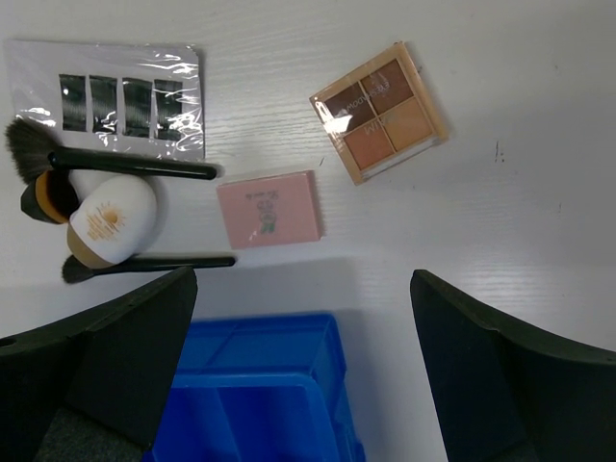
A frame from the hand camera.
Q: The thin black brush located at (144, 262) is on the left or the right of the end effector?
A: left
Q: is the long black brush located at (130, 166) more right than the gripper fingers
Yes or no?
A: no
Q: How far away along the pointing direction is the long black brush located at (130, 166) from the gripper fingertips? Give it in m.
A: 0.148
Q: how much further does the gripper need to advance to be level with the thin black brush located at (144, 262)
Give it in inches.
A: 4.2
